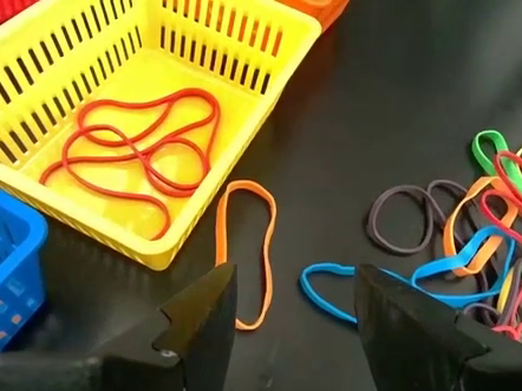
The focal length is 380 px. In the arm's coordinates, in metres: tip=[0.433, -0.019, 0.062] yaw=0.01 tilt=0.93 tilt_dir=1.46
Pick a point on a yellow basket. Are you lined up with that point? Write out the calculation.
Yellow basket: at (83, 51)
Spot straight below the gripper: (255, 345)
Gap right in the image ≈ -0.097 m
Gap up in the image ≈ 0.134 m
Image right, in the arm's axes = (cos(yaw), sin(yaw)) = (cos(0.01), sin(0.01)) = (1.000, 0.010)
Image up, in the arm's axes = (-sin(yaw), cos(yaw)) = (-0.010, 1.000)
Move = gap right × image right + gap up × image up = -0.097 × (1.000, 0.010) + 0.134 × (-0.010, 1.000) = (-0.098, 0.133) m
Target = tip + move = (0.433, -0.019) + (-0.098, 0.133) = (0.335, 0.114) m
Distance to move = √((-0.098)² + 0.133²) = 0.165 m
Lined up (within 0.02 m)? 0.165 ≥ 0.02, so no
